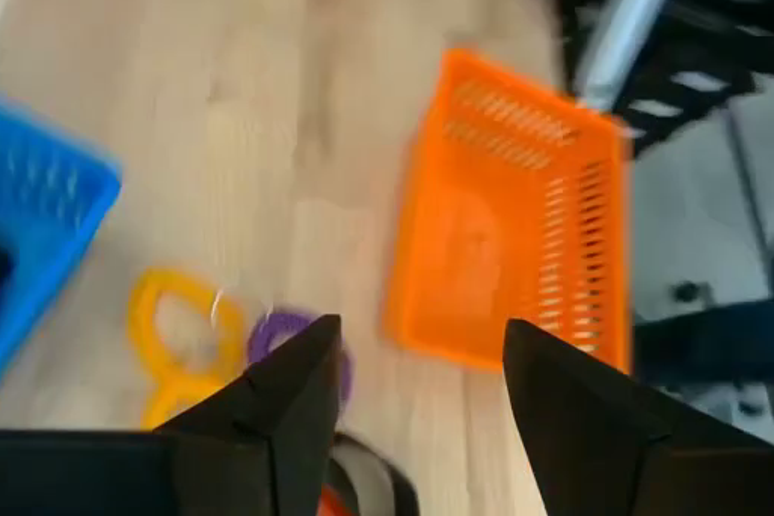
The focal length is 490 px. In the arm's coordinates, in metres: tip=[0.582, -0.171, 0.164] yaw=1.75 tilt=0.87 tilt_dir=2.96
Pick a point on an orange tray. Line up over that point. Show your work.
Orange tray: at (521, 233)
Where the gripper would land: (268, 421)
Error right in the image ~ 0.172 m
Error up in the image ~ 0.140 m
Image right, in the arm's axes = (cos(yaw), sin(yaw)) = (cos(1.75), sin(1.75)) = (-0.178, 0.984)
Image up, in the arm's axes = (-sin(yaw), cos(yaw)) = (-0.984, -0.178)
Move = error right * image right + error up * image up = 0.172 * (-0.178, 0.984) + 0.140 * (-0.984, -0.178) = (-0.168, 0.144) m
Target = tip + move = (0.582, -0.171) + (-0.168, 0.144) = (0.414, -0.027) m
Length of the move = sqrt((-0.168)**2 + 0.144**2) = 0.221 m
Already lined up (within 0.02 m)? 0.221 >= 0.02, so no
